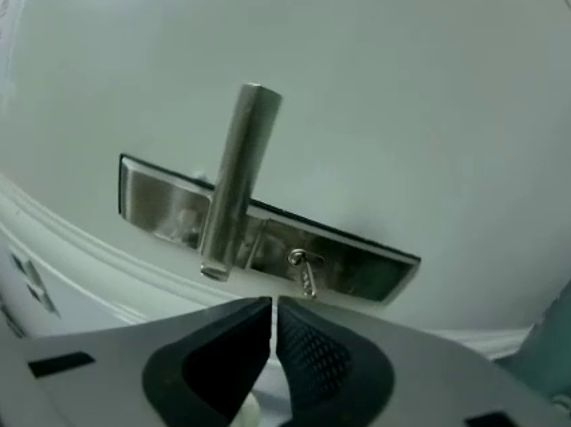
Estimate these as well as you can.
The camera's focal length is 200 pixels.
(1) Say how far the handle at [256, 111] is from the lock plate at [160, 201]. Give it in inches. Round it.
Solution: ~6 in
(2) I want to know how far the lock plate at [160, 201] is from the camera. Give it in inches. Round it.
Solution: ~7 in
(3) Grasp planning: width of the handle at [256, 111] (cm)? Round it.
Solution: ~2 cm
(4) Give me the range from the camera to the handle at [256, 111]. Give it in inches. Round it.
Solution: ~3 in
